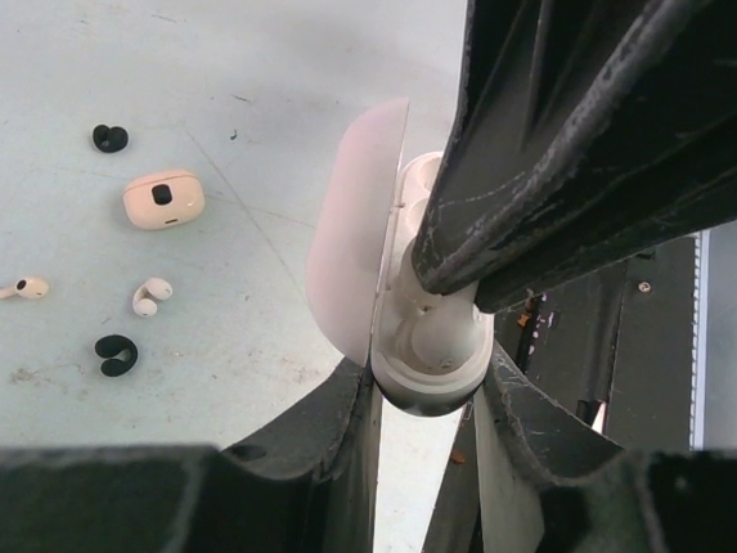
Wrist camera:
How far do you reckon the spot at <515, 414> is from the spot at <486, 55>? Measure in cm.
Close to 5.8cm.
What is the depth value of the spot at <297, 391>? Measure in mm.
Looks like 367mm.
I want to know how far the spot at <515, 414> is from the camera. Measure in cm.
About 9.0cm.
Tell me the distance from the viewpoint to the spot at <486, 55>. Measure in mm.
84mm.
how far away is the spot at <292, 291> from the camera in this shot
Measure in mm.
Depth: 408mm.
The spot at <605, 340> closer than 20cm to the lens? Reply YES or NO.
NO
